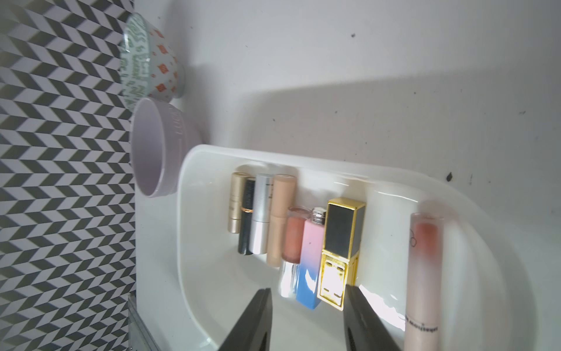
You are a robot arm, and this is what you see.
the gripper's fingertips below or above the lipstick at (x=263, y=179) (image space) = below
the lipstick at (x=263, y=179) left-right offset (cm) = left 3.3
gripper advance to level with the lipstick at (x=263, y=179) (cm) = 10.4
